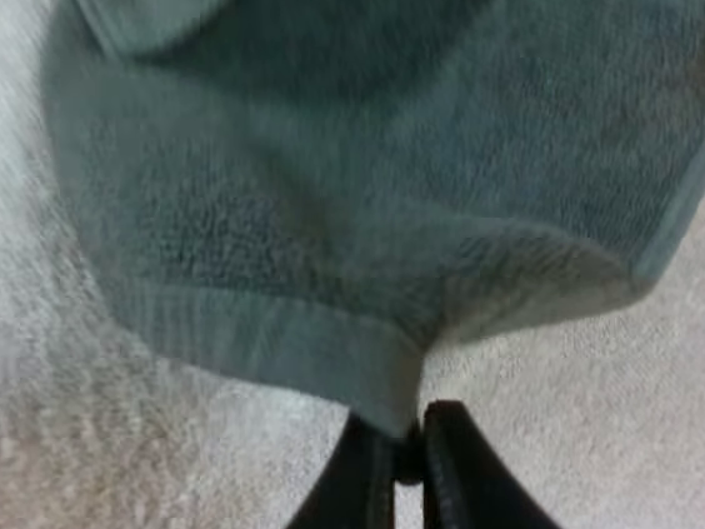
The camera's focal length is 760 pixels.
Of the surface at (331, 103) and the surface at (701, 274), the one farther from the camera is the surface at (701, 274).
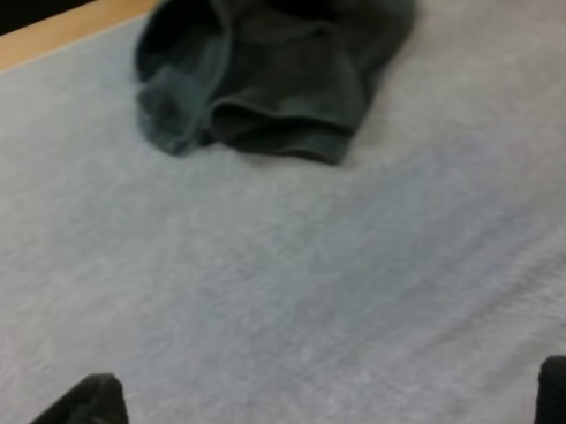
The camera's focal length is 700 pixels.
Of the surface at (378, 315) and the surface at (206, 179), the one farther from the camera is the surface at (206, 179).
